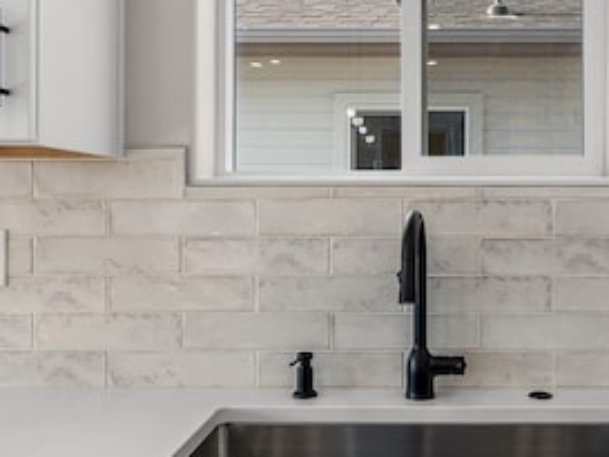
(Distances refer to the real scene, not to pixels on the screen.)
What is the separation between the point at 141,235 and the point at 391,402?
616mm

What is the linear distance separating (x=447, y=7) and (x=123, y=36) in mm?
710

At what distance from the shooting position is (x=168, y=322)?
1.78 metres

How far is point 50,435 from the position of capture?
4.80 ft

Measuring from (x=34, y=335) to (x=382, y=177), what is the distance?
0.78 metres

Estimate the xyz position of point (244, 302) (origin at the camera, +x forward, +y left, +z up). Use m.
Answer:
(1.76, 0.12, -0.15)

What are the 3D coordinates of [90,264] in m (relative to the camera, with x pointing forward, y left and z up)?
(1.79, 0.43, -0.07)

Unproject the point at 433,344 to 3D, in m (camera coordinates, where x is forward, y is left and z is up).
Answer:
(1.70, -0.27, -0.24)

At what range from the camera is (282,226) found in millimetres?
1748

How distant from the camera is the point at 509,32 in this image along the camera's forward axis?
6.10 ft

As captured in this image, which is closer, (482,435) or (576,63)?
(482,435)

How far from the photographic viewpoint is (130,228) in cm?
178

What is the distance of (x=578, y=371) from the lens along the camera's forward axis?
1.66 metres

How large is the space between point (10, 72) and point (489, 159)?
0.98m

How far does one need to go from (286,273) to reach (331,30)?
23.2 inches

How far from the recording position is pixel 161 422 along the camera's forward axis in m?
1.53

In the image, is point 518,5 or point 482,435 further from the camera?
point 518,5

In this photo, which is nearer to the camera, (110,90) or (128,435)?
(128,435)

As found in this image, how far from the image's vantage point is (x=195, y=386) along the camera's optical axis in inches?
69.7

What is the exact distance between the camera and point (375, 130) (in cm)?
192

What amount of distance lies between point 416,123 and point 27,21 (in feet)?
2.73
